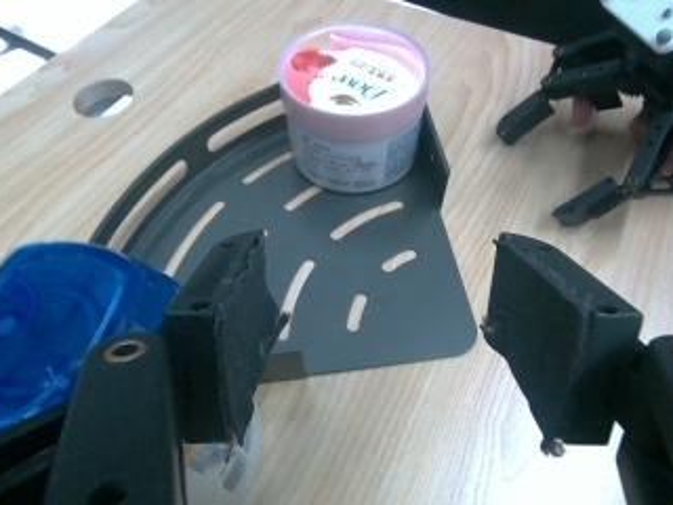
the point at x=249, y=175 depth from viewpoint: 13 inches
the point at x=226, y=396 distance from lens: 3 inches
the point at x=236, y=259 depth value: 4 inches
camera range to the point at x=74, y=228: 12 inches
